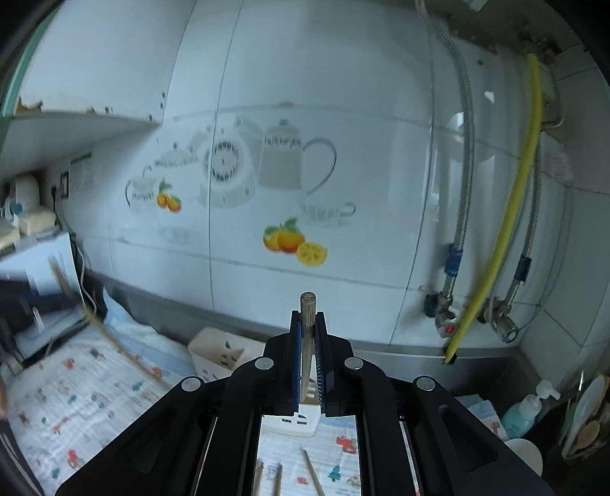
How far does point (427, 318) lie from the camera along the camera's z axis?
351mm

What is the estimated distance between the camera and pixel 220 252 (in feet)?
1.252

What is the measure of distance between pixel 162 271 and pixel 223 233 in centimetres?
18.3

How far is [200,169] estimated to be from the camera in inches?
13.46

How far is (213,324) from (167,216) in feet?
0.724

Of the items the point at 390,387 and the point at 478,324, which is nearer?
the point at 390,387

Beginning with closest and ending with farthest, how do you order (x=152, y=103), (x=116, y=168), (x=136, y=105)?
(x=136, y=105), (x=152, y=103), (x=116, y=168)

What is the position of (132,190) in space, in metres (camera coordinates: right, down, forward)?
(-0.357, -0.145, 0.378)

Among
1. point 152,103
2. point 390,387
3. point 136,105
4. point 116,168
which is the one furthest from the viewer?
point 116,168

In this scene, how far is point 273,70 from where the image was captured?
0.891 feet

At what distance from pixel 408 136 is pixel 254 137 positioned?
224 millimetres

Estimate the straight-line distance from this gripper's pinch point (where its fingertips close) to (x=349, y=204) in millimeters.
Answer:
232

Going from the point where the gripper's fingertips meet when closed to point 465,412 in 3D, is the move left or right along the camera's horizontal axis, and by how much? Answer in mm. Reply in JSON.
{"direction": "right", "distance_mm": 49}

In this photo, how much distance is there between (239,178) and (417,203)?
0.268 metres

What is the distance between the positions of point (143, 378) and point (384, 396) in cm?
48.3

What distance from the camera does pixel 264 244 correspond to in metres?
0.362

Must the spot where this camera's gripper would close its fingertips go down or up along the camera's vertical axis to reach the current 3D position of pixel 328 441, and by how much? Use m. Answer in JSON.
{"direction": "down", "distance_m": 0.252}

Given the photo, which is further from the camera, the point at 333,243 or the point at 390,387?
the point at 333,243

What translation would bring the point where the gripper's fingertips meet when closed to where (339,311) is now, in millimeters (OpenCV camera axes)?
(56, 48, 246)

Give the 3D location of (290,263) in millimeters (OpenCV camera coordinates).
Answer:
(-21, 5, 364)

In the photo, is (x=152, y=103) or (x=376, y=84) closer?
(x=376, y=84)

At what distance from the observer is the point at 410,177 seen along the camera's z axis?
292 mm

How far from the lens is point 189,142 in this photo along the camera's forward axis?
329 mm

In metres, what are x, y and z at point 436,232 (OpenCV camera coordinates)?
(0.196, -0.041, 0.307)

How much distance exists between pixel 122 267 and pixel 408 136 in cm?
64.8

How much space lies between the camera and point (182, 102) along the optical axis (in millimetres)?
307

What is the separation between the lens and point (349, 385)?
74 millimetres
